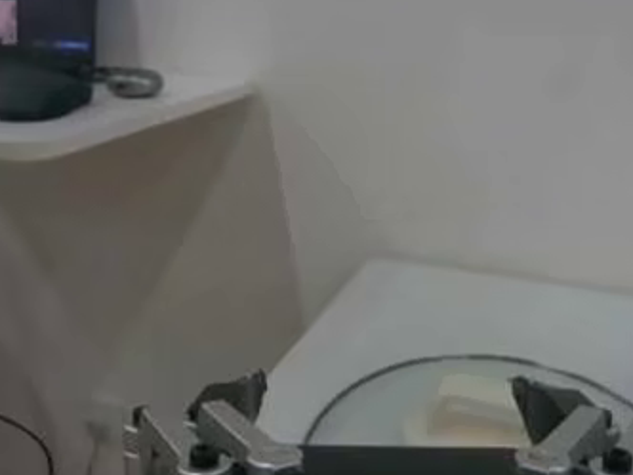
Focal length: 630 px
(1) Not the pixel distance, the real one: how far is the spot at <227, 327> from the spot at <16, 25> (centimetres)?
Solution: 47.9
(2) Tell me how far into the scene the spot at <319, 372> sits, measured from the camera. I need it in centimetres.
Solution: 55.2
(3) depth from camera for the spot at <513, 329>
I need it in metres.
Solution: 0.603
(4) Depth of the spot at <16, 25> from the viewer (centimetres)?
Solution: 82.1
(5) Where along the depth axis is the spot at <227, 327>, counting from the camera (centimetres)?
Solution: 92.3
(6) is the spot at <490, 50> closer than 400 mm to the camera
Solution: No.
